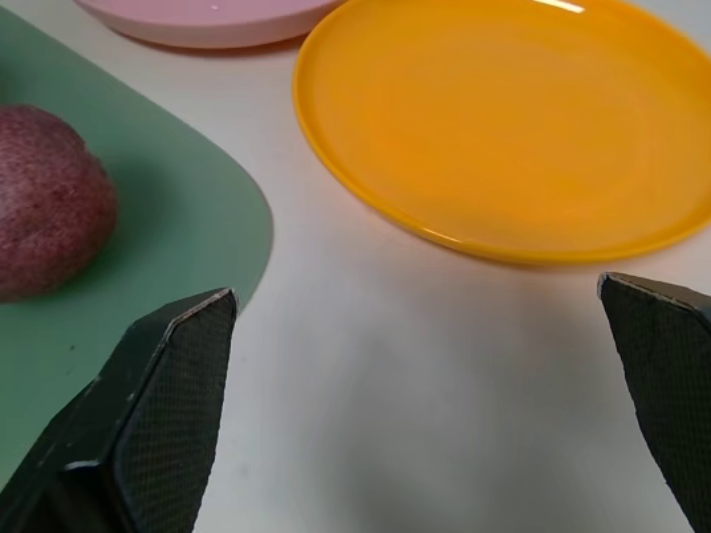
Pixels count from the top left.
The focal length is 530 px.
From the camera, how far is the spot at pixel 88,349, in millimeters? 174 mm
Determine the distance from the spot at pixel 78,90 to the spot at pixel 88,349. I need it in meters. 0.154 m
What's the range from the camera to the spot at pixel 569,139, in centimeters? 24.6 cm
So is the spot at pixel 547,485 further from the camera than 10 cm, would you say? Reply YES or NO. YES
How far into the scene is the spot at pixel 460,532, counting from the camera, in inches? 5.7 in
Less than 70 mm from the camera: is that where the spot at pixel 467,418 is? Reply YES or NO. NO
